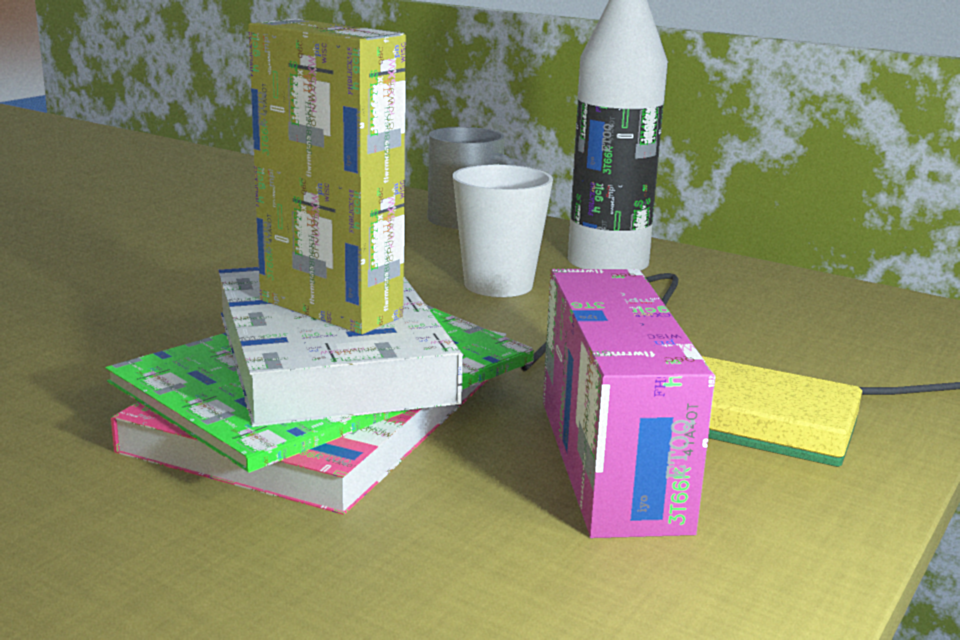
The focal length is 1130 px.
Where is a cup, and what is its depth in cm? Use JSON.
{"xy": [500, 226], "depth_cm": 92.7}
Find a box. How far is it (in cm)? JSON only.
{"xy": [626, 403], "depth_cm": 58.4}
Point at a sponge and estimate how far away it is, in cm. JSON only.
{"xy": [782, 412], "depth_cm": 70.8}
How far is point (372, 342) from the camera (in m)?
0.68
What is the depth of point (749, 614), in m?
0.55
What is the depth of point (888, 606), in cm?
56.3
